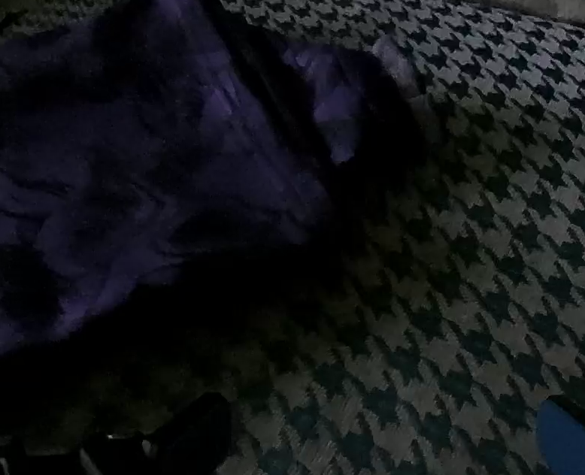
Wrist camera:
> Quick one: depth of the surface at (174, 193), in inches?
10.0 inches
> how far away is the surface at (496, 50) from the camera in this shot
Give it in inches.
13.5 inches
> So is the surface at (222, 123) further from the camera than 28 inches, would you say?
no
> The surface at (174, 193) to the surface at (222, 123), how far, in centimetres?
5.3 centimetres
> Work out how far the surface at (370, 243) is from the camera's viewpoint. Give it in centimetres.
26.8 centimetres
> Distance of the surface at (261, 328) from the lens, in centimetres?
24.7 centimetres
